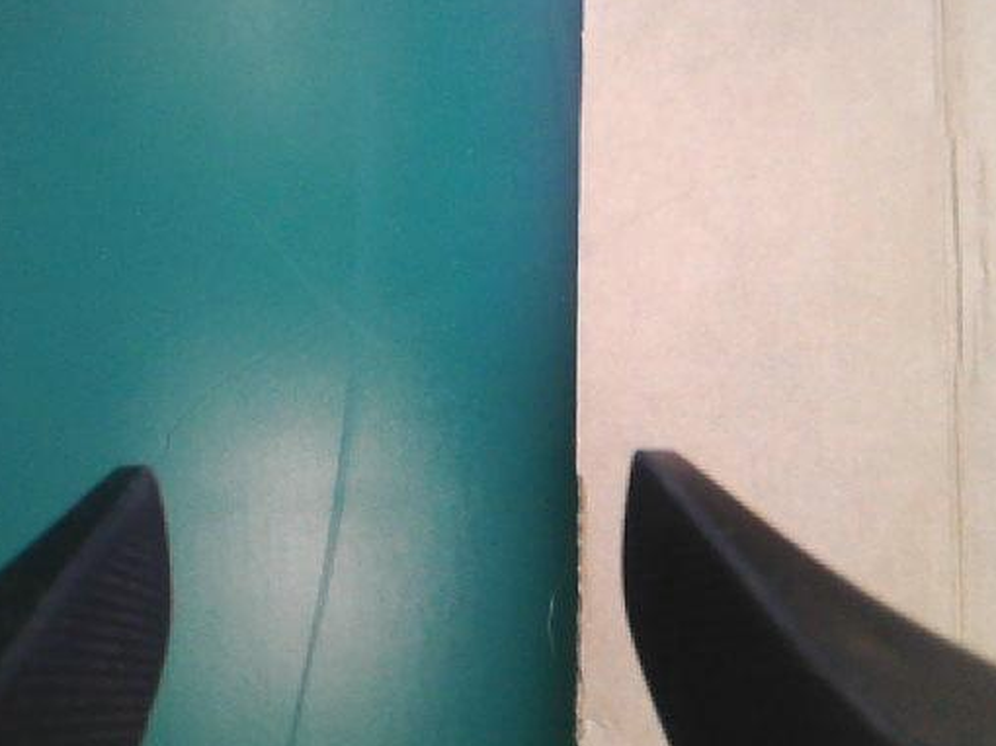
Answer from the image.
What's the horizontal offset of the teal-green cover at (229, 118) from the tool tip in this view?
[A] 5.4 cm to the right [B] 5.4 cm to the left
B
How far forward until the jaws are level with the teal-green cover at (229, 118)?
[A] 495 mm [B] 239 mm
B
